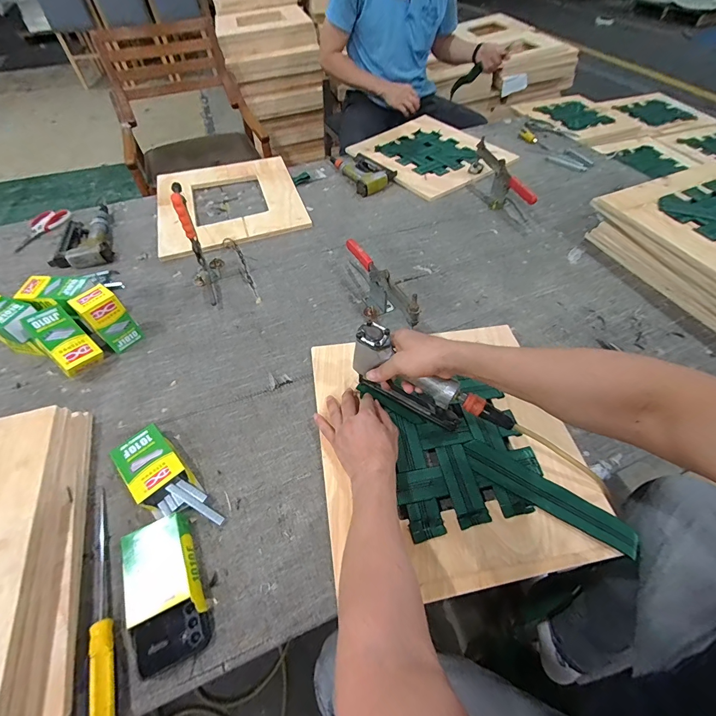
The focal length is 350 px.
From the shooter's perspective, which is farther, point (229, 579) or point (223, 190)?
point (223, 190)

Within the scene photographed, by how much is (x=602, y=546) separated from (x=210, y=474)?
0.574 metres

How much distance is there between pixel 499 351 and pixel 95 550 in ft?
2.030

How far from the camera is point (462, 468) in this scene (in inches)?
21.12

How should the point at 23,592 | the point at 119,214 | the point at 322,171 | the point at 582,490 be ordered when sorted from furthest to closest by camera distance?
the point at 322,171
the point at 119,214
the point at 582,490
the point at 23,592

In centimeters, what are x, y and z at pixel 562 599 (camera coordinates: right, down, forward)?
(41.1, 48.6, 69.9)

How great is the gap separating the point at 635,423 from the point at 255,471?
50.4 cm

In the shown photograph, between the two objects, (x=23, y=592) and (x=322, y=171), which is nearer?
(x=23, y=592)

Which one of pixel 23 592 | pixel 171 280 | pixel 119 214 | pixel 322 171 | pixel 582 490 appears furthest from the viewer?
pixel 322 171

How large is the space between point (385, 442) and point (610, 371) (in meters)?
0.287

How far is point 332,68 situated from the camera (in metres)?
1.364

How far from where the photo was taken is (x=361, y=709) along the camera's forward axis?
0.239 meters

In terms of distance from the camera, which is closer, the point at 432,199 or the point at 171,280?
the point at 171,280

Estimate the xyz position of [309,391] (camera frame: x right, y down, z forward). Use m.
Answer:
(-0.090, 0.061, 0.645)

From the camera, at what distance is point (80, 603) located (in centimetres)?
44.6

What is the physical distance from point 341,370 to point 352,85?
133.7cm

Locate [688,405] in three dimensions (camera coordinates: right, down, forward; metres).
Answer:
(0.299, 0.043, 0.314)

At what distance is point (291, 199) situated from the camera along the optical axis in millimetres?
1016

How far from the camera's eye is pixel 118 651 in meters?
0.421

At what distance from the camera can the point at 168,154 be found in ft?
4.815

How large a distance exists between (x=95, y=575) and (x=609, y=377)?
0.688 meters

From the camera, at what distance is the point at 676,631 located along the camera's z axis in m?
0.443

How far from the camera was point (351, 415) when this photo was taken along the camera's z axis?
1.780 ft
